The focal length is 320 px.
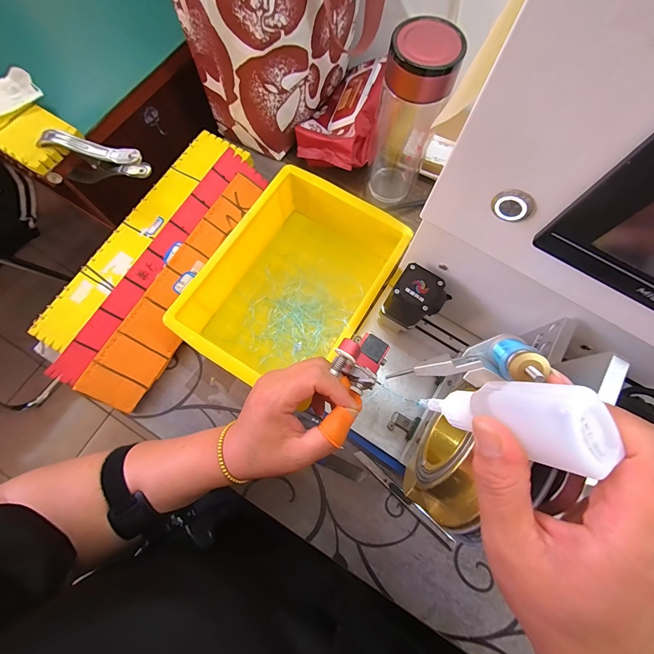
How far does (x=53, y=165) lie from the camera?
1.266 feet

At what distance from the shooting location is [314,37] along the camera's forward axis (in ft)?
1.21

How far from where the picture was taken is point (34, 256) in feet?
4.53

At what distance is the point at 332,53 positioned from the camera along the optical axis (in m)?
0.41

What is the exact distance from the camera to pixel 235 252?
37.2cm

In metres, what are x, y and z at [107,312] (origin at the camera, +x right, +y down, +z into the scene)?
(-0.262, -0.018, 0.375)

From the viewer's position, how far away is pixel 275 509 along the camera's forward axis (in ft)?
1.16

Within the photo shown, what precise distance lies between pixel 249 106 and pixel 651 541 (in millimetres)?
519

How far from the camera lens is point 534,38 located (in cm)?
11.8

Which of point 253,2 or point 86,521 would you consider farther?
point 253,2

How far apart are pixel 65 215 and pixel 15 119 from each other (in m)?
1.24

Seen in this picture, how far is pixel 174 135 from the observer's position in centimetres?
52.1

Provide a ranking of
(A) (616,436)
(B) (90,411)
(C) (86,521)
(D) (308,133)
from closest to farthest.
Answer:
(A) (616,436), (C) (86,521), (D) (308,133), (B) (90,411)

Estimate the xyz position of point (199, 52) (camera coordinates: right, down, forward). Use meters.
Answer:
(-0.155, -0.333, 0.384)

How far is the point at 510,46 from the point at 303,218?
0.35m

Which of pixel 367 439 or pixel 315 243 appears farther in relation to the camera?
pixel 315 243

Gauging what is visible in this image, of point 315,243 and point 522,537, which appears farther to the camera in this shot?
point 315,243

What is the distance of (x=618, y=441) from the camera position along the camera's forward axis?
11.8cm

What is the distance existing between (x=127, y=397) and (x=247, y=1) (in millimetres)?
433

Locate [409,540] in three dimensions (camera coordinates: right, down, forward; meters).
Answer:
(0.090, 0.234, 0.346)

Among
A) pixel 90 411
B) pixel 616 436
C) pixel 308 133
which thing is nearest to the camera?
pixel 616 436

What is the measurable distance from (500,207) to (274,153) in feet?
1.29
